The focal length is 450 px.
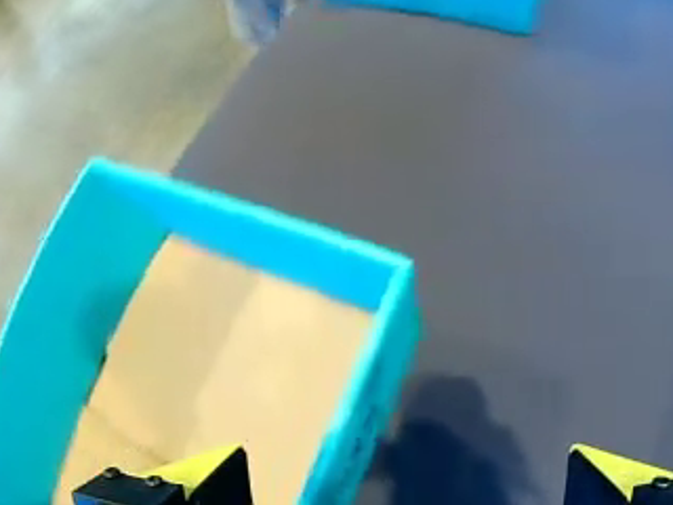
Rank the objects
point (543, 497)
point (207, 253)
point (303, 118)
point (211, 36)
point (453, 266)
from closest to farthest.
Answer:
point (543, 497) < point (453, 266) < point (207, 253) < point (303, 118) < point (211, 36)

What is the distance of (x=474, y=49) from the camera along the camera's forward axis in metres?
0.499

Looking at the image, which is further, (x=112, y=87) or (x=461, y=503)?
(x=112, y=87)

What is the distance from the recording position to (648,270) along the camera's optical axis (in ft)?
1.132

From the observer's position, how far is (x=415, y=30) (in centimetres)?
53.2

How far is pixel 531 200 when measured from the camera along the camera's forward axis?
0.399 metres

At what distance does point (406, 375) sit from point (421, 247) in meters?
0.118

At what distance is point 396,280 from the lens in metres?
0.244

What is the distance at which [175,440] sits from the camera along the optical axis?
1.214 ft

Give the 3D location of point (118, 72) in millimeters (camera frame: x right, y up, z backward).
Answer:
(-1175, 945, -2013)

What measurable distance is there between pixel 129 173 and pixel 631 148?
495 millimetres

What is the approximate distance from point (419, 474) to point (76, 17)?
3611 mm

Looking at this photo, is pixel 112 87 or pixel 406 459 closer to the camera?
pixel 406 459

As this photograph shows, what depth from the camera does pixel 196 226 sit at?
37.4 cm

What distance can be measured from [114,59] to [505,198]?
2.425 metres

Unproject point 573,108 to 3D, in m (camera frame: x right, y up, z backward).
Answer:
(0.262, 0.170, -0.436)

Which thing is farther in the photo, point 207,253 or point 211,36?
point 211,36

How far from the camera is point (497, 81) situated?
471mm

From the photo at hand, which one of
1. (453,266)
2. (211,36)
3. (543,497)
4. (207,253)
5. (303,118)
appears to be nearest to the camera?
(543,497)

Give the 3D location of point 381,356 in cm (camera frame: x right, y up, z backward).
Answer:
(2.5, -6.0, -24.9)

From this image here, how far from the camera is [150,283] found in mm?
441

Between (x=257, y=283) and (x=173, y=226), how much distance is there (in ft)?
0.334

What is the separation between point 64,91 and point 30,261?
1.102 m
